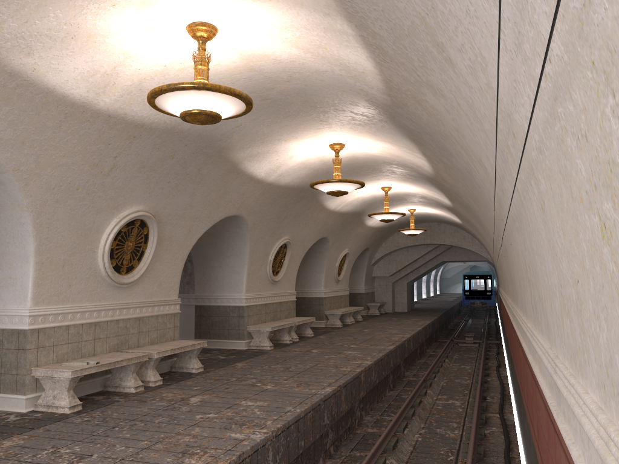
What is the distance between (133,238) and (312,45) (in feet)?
14.4

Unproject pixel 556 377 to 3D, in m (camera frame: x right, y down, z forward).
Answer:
(0.98, 0.57, 2.12)

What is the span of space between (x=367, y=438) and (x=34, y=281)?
5.54 metres

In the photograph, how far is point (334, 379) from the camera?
331 inches

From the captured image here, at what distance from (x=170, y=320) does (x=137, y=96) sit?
14.4 feet

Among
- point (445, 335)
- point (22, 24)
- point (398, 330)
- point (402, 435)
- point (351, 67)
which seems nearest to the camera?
point (22, 24)

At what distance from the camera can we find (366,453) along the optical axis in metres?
7.97

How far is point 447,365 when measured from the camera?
16.5m

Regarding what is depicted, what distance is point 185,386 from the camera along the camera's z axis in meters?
7.84

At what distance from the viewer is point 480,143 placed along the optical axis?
3578 mm

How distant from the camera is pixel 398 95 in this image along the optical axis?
18.0 feet

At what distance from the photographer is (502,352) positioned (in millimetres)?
18825

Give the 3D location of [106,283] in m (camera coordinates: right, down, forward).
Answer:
(-2.95, 0.74, 7.79)

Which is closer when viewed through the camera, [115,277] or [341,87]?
[341,87]

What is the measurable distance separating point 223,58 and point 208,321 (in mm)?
7699

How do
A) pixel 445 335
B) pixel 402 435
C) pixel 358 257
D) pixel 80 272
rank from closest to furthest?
pixel 80 272
pixel 402 435
pixel 358 257
pixel 445 335

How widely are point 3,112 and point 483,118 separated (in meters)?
4.68

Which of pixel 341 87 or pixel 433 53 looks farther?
pixel 341 87

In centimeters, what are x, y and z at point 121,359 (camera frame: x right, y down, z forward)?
(-252, 171, 719)

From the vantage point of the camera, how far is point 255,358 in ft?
34.9

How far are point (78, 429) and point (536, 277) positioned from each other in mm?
4919

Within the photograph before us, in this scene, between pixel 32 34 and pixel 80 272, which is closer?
pixel 32 34

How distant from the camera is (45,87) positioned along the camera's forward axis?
5363mm
